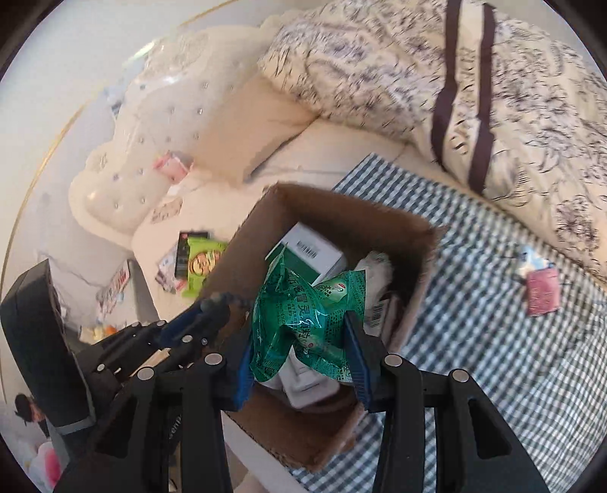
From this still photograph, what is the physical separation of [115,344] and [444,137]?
50.7 centimetres

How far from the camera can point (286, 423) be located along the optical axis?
0.25 m

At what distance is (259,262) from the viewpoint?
33.9cm

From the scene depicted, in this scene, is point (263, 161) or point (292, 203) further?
point (263, 161)

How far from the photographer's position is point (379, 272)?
0.27m

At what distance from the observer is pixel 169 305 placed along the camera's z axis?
1.712 ft

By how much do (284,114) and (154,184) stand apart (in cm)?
61.8

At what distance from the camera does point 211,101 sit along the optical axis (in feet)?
2.63

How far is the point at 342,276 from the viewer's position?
5.45 inches

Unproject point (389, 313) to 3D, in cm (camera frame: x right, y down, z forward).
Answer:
(9.9, 6.8, 25.3)

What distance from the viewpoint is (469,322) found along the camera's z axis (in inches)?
10.47

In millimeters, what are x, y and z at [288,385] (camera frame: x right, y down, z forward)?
(-19, 160, 254)

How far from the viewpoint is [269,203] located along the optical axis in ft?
1.04

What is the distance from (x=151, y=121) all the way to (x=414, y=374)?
1.09 metres

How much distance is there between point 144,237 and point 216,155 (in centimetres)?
42.7

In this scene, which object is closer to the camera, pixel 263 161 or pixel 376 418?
pixel 376 418

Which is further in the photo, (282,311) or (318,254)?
(318,254)

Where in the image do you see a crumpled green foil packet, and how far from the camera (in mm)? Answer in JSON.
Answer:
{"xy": [304, 319], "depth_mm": 107}
